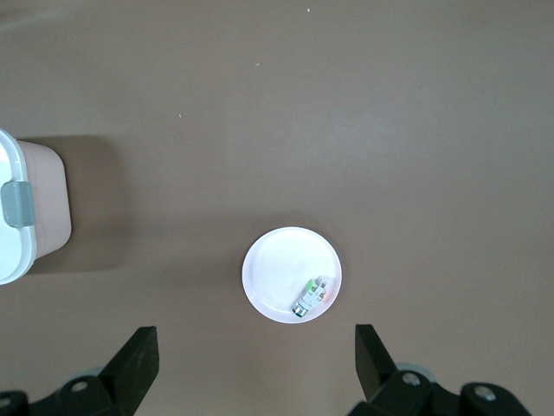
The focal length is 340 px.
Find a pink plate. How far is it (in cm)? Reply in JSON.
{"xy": [273, 269], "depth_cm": 62.6}
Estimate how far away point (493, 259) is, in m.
0.621
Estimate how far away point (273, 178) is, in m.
0.614
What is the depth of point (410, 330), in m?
0.642
